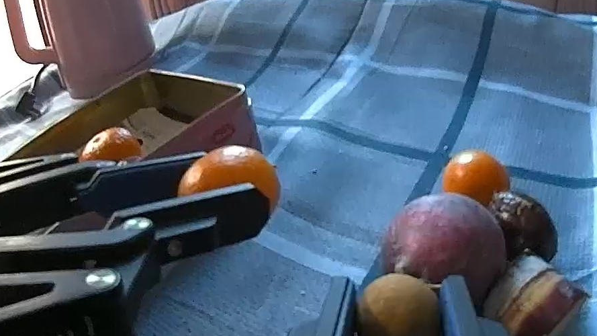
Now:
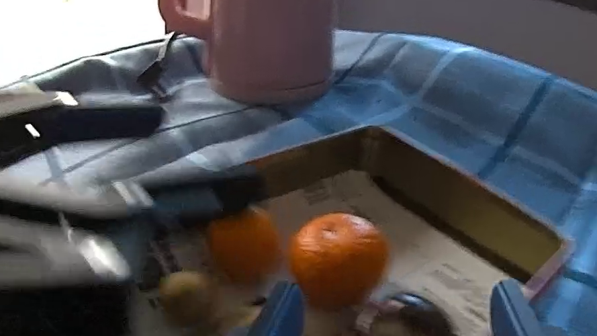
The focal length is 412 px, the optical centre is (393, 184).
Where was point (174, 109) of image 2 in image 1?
[43, 120]
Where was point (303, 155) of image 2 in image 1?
[95, 107]
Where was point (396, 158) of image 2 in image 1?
[162, 87]
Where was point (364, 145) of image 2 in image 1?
[143, 89]
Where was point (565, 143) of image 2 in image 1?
[323, 33]
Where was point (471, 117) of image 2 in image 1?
[249, 42]
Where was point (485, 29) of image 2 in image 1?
out of view
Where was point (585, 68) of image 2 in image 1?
out of view
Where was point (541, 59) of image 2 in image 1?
out of view
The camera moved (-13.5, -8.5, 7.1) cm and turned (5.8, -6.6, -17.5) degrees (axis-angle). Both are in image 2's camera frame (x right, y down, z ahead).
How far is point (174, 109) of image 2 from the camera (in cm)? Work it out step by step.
Same point in image 1: (43, 120)
Lens distortion: too large to triangulate
Depth by eye: about 33.7 cm
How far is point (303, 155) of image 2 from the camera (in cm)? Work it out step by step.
Same point in image 1: (95, 107)
Lens distortion: too large to triangulate
Depth by eye: about 23.3 cm
